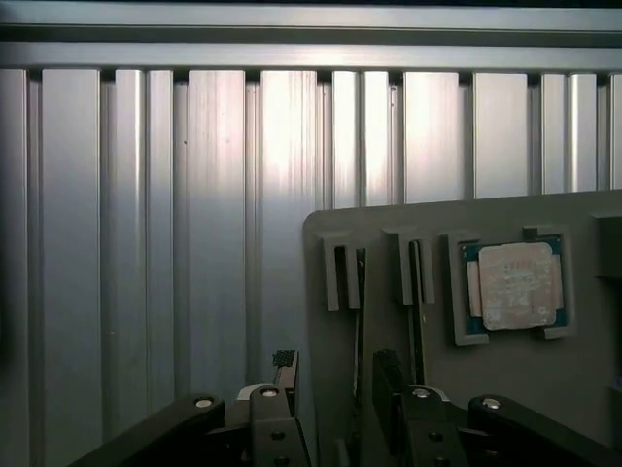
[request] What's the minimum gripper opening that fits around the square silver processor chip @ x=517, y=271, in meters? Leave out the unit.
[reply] 0.039
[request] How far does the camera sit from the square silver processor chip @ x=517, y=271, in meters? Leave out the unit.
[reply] 0.192
